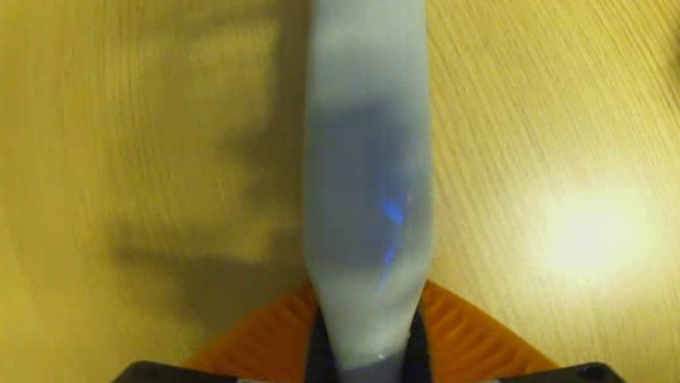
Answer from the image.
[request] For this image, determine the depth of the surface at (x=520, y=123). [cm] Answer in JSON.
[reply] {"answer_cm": 15.1}
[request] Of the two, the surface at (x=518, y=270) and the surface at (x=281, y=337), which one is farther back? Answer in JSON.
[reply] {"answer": "surface at (x=518, y=270)"}
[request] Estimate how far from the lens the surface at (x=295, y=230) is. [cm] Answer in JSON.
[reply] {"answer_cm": 16.0}
